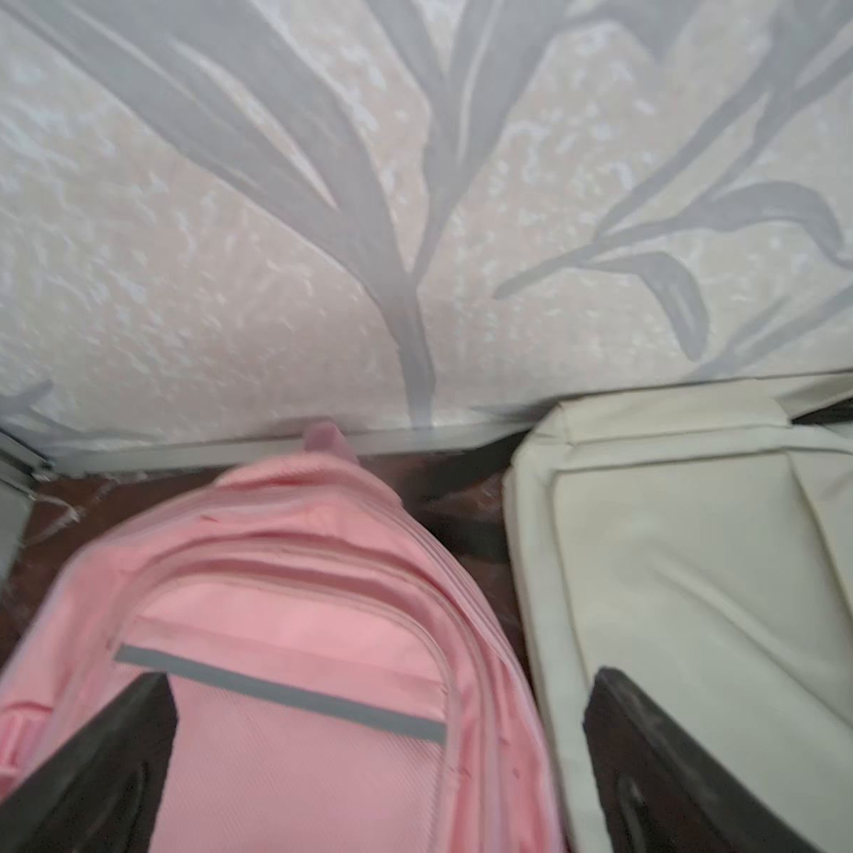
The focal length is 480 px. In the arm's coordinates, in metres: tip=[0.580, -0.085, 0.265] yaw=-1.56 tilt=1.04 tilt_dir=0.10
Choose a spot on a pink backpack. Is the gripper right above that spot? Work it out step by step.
Pink backpack: at (360, 736)
Where the gripper would land: (434, 726)
Gap right in the image ≈ -0.042 m
Gap up in the image ≈ -0.005 m
Image right, in the arm's axes = (cos(yaw), sin(yaw)) = (cos(-1.56), sin(-1.56)) = (0.011, -1.000)
Image up, in the arm's axes = (-sin(yaw), cos(yaw)) = (1.000, 0.011)
Move = gap right × image right + gap up × image up = -0.042 × (0.011, -1.000) + (-0.005) × (1.000, 0.011) = (-0.005, 0.042) m
New position = tip + move = (0.580, -0.085) + (-0.005, 0.042) = (0.575, -0.043) m
Length of the move = √((-0.005)² + 0.042²) = 0.042 m
Lined up (within 0.02 m)? 0.042 ≥ 0.02, so no
